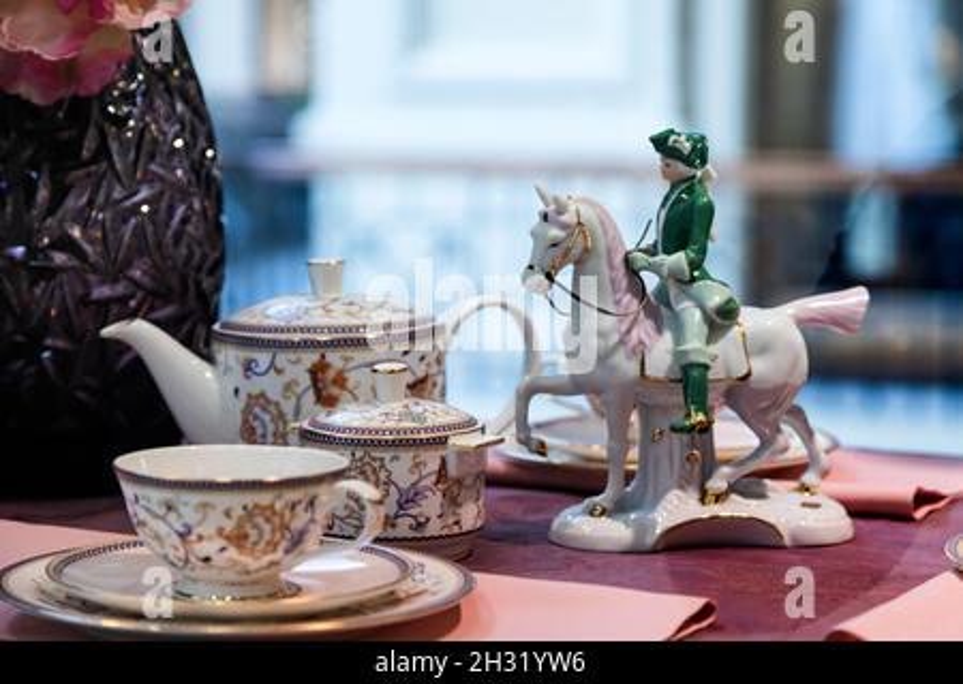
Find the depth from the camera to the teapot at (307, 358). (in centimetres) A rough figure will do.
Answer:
157 centimetres.
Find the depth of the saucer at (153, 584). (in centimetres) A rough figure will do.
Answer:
131 centimetres.
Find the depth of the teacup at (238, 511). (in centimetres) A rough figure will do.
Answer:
128 centimetres.
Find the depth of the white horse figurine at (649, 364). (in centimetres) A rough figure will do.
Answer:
146 centimetres.
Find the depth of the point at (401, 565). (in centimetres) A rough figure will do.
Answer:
134 centimetres.
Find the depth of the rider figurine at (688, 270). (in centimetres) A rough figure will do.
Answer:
146 centimetres.
